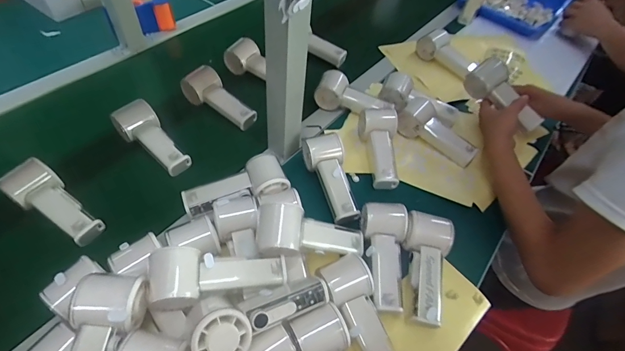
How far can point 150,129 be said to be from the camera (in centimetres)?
54.5

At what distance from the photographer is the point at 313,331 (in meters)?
0.359

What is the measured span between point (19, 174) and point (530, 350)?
102.0 centimetres

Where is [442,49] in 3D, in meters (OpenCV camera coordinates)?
(0.300, -0.290, 0.788)

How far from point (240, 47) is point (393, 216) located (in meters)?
0.482

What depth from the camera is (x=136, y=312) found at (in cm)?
33.5

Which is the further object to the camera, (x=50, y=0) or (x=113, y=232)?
(x=50, y=0)

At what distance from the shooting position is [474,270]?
1.818ft

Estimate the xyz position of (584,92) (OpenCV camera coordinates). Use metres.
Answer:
(0.902, -0.273, 1.133)

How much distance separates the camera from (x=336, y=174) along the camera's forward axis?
524 mm

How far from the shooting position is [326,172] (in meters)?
0.528

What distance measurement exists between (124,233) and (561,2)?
142.8cm

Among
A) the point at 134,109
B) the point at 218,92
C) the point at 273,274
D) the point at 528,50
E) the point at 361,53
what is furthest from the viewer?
the point at 361,53

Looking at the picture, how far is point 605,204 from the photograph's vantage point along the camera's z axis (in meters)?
0.359

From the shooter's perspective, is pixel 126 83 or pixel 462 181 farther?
pixel 126 83

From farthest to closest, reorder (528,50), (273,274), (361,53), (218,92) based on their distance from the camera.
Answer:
1. (361,53)
2. (528,50)
3. (218,92)
4. (273,274)

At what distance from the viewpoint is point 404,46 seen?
828 millimetres

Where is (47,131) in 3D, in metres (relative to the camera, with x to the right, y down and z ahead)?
(-0.559, -0.092, 0.698)

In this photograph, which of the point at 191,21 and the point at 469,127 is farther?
the point at 191,21

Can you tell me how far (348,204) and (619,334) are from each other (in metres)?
1.028

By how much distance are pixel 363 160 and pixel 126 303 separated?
1.367 feet

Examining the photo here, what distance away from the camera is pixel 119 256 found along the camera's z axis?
1.274 feet

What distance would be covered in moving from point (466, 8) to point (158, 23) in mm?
813
